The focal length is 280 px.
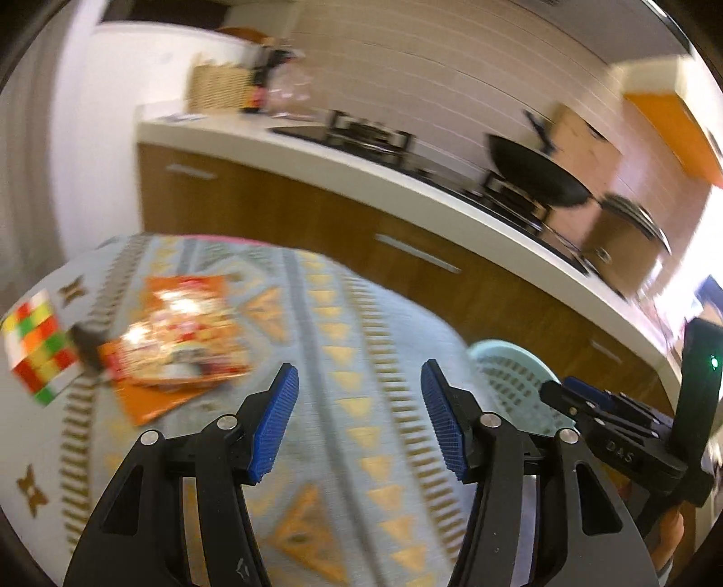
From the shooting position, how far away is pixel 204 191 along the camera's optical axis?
0.471 m

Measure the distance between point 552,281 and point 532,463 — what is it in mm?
439

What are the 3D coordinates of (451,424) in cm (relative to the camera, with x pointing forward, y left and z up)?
(8.0, -2.9, -4.0)

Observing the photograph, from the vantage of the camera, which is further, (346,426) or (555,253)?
(555,253)

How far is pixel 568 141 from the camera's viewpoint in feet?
2.085

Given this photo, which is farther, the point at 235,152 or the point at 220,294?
the point at 235,152

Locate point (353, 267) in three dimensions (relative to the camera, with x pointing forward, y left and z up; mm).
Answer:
(497, 14, 57)

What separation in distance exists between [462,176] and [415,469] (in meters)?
0.778

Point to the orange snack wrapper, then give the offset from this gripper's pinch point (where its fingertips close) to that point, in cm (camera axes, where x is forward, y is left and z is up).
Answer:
(174, 337), offset (4.2, 13.9, 0.6)

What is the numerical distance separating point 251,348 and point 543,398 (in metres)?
0.243

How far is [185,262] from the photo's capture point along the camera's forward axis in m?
0.271

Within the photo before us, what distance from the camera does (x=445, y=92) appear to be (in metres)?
0.705

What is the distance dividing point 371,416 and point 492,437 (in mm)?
164

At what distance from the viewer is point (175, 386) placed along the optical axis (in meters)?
0.161

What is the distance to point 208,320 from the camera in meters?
0.196

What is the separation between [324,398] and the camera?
215 millimetres

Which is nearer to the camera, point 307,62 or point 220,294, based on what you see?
point 220,294

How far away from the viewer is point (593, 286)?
41.7 centimetres
